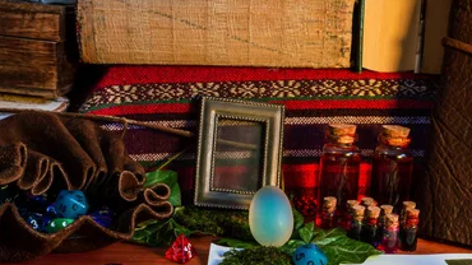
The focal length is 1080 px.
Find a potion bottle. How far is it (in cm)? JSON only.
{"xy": [339, 164], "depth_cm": 70.2}
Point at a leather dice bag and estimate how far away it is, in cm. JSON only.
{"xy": [40, 173], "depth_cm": 63.6}
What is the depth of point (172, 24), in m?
0.684
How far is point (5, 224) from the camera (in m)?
0.629
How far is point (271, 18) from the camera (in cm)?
68.2
